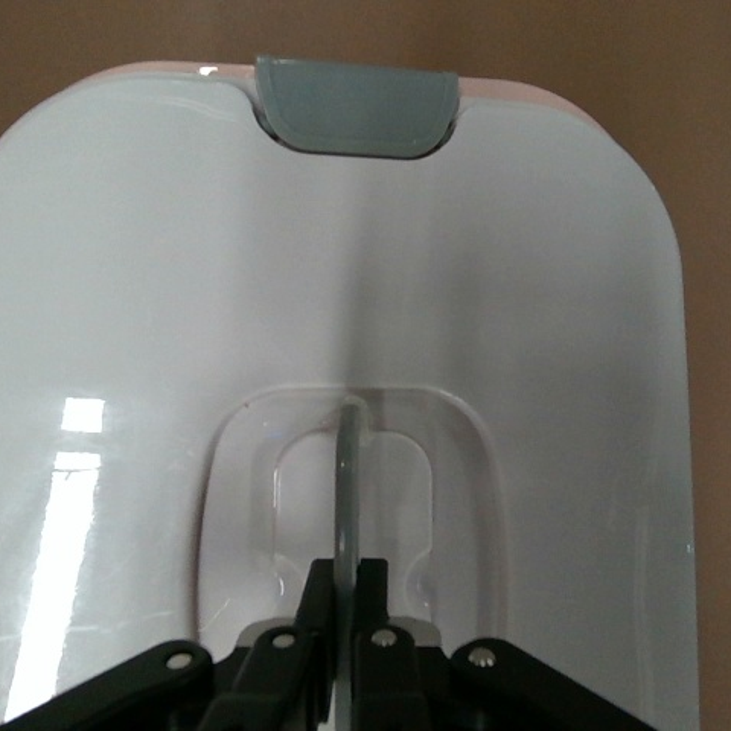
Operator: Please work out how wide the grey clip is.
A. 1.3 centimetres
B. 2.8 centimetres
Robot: B.
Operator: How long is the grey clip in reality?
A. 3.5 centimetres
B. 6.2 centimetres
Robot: B.
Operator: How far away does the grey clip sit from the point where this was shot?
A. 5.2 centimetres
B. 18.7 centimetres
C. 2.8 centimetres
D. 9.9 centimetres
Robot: B.
